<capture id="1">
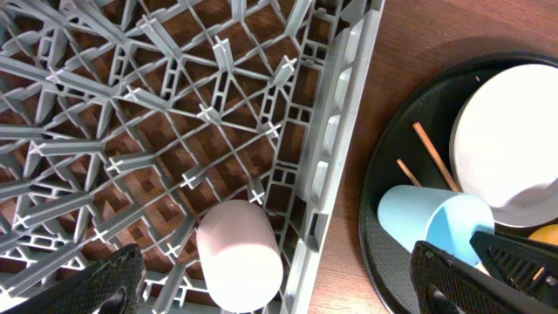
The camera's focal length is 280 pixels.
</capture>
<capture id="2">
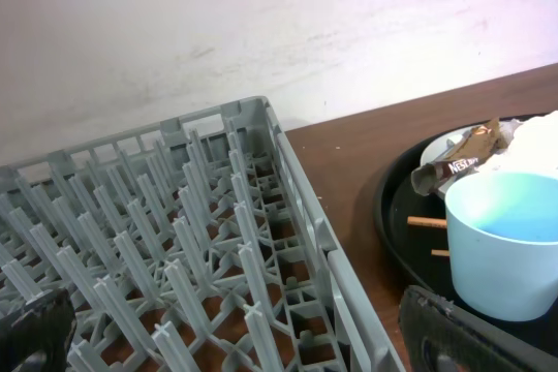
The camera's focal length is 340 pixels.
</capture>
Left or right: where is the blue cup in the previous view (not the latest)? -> right
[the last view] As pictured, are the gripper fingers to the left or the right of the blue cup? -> left
